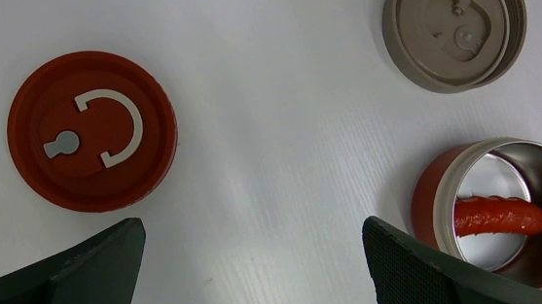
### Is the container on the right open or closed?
It is open, so you can see inside it.

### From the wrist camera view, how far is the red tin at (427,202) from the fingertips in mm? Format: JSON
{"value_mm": 189}

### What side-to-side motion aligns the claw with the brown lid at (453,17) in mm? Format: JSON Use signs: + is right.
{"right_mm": 169}

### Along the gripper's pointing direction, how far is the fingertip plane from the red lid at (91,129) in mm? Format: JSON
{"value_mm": 115}

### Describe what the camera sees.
A pale surface holds a round red lid with a light curved handle on the left and a grey-brown lid at the top right. Below the grey-brown lid is a red container with a metallic inside and a red sausage-like item in it. Two dark gripper fingers reach in from the bottom edge.

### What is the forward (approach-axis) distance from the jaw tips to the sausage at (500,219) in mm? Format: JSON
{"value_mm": 79}

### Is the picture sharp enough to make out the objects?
Yes, the objects are reasonably clear and easy to make out.

